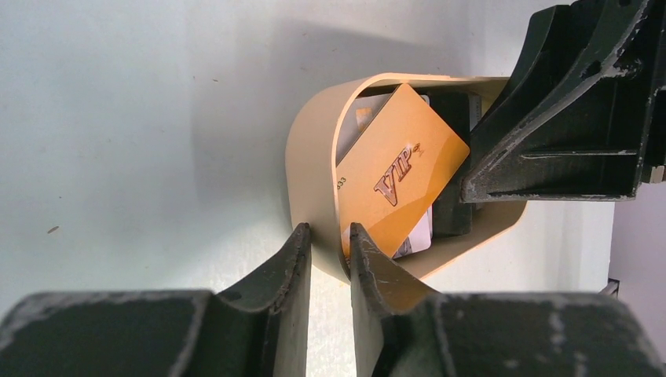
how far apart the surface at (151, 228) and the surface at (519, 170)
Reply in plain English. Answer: Just about 174 mm.
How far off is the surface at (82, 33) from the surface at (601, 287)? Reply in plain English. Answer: 771 mm or so.
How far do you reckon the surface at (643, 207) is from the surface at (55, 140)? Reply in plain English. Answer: The distance is about 847 mm.
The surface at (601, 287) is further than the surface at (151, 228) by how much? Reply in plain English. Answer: 462 mm.
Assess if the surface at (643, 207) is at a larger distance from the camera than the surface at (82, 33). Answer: yes
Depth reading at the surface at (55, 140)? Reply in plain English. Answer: Depth: 110 mm.
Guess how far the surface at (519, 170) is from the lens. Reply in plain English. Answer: Close to 173 mm.
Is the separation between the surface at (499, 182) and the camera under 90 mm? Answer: no
